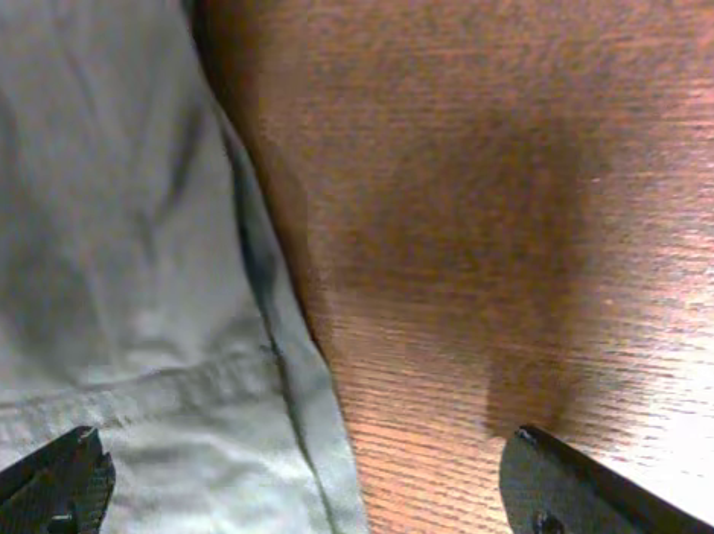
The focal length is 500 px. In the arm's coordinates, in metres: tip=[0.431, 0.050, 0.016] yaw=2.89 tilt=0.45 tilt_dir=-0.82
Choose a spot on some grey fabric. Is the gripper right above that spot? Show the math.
Grey fabric: pixel (58, 295)
Where the gripper would land: (342, 400)
Offset right in the image: about -0.090 m
Offset up in the image: about 0.016 m
Image right, in the arm's axes = (cos(yaw), sin(yaw)) = (cos(2.89), sin(2.89)) = (-0.969, 0.249)
Image up, in the arm's axes = (-sin(yaw), cos(yaw)) = (-0.249, -0.969)
Move = offset right * image right + offset up * image up = -0.090 * (-0.969, 0.249) + 0.016 * (-0.249, -0.969) = (0.083, -0.038) m
Target = tip + move = (0.431, 0.050) + (0.083, -0.038) = (0.514, 0.012) m
Distance to move = sqrt(0.083^2 + (-0.038)^2) = 0.091 m
Lined up (within 0.02 m)? 0.091 >= 0.02, so no
